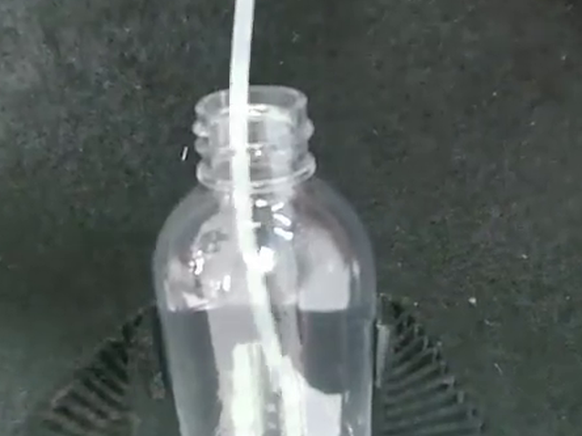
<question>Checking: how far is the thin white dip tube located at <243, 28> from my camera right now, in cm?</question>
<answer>14.2 centimetres</answer>
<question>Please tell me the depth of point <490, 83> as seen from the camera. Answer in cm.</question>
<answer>14.5 centimetres</answer>
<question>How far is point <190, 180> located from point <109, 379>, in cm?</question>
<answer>5.9 centimetres</answer>
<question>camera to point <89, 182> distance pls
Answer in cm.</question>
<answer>14.9 centimetres</answer>
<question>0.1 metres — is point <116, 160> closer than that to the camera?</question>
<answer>No</answer>
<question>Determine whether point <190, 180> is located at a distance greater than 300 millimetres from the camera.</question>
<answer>No</answer>
